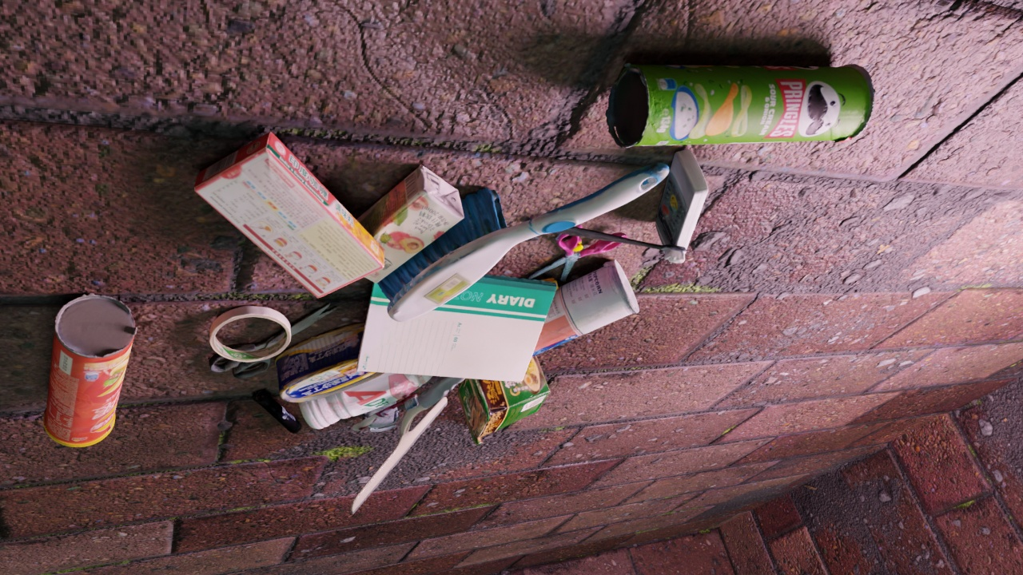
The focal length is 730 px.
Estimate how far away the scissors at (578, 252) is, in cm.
86.3
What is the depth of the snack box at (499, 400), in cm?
103.1
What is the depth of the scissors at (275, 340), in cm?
86.9
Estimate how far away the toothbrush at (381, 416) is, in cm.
101.3
